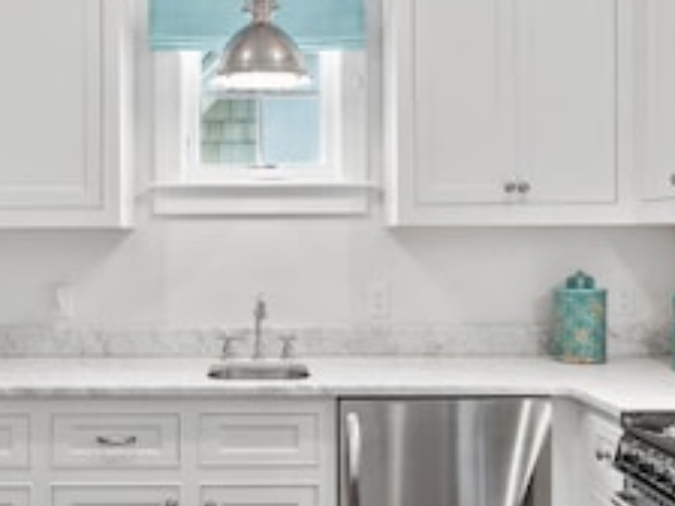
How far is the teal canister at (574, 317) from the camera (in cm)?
340.4
